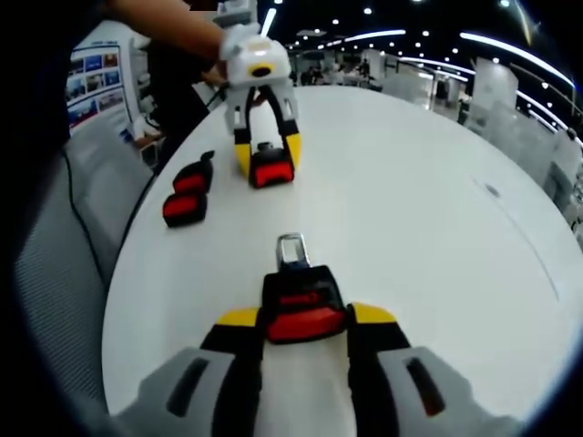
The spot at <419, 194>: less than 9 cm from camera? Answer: No
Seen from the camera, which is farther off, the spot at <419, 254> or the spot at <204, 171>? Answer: The spot at <204, 171>, by depth.
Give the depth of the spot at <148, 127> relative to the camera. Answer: About 121.5 cm.
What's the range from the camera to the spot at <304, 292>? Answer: The depth is 10.5 cm.
